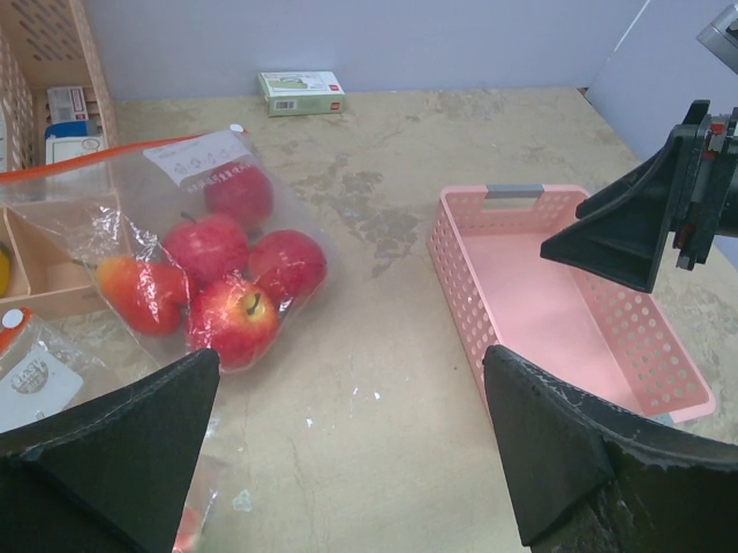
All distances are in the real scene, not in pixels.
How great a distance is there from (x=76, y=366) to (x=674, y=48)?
973 mm

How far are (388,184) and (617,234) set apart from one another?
1.179ft

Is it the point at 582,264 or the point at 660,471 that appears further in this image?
the point at 582,264

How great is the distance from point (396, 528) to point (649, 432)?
352 mm

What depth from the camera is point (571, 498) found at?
8.6 centimetres

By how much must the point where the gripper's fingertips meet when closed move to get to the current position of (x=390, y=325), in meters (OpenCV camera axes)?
(0.025, 0.024, 0.341)

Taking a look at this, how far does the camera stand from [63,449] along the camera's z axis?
73mm

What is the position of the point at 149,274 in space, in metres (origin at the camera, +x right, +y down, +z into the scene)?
(-0.185, -0.005, 0.365)

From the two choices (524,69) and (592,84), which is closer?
(524,69)

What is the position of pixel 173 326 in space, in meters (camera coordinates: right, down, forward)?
(-0.165, 0.038, 0.366)

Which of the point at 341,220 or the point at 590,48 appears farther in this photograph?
the point at 590,48

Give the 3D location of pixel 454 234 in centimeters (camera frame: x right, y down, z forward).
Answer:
(8.4, -4.9, 47.3)

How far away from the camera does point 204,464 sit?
1.227 ft

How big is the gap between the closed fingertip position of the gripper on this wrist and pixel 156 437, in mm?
63

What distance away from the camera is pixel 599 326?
55.1cm

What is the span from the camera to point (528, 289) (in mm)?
560

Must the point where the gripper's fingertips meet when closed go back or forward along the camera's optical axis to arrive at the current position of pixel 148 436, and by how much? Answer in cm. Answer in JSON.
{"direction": "back", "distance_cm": 4.8}

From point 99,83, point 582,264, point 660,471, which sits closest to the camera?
point 660,471

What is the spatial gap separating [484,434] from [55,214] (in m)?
0.441

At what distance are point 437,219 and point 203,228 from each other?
256mm

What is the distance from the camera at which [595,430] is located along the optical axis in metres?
0.082

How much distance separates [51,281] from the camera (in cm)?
42.5

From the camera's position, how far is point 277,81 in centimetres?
62.1

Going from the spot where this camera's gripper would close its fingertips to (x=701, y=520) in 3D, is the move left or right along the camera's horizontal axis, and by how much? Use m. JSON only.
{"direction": "right", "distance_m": 0.048}

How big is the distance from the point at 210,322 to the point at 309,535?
19.3cm

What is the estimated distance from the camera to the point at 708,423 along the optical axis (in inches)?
20.32

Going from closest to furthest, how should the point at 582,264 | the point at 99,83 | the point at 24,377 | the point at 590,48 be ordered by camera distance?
the point at 582,264
the point at 24,377
the point at 99,83
the point at 590,48
